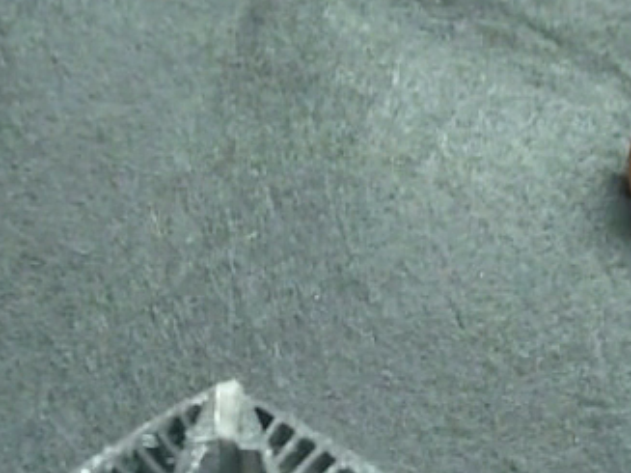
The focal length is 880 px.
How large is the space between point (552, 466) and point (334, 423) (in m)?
0.038

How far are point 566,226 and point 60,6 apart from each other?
4.12 inches

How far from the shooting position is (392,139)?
0.165m

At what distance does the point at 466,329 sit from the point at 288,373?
0.032 meters

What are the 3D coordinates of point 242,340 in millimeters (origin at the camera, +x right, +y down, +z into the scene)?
(-13, 18, 153)

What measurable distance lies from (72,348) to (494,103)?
0.090 m

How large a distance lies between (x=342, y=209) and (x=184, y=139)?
0.032 metres

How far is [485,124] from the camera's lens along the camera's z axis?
6.57 inches

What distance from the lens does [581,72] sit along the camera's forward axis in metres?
0.171

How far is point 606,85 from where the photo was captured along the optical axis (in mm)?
170

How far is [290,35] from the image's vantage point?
17.2 cm

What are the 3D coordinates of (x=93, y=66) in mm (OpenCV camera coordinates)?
(-42, -32, 168)

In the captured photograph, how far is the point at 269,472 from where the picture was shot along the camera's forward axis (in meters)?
0.113

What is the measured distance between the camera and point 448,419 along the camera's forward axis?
149 millimetres

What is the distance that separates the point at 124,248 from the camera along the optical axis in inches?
6.19

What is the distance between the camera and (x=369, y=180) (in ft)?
0.534

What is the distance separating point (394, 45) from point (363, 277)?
0.154 ft

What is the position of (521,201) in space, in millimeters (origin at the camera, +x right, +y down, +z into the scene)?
(38, -6, 162)
